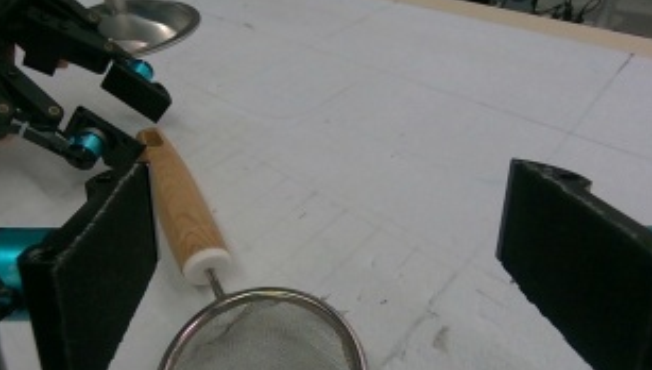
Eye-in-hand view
Please tell me the depth of pixel [107, 22] as seen from the camera. Measure in cm. Answer: It's about 40.4 centimetres away.
How far is pixel [236, 39] from pixel [396, 198]? Measure in cm. Answer: That's roughly 23.6 centimetres.
Judging from the image, how far is pixel [219, 247] from pixel [107, 22]? Measure in cm. Answer: Best guess: 32.4 centimetres.
Identify whichever of pixel [177, 266] and pixel [396, 198] lies farther from the camera. Answer: Pixel [396, 198], by depth.
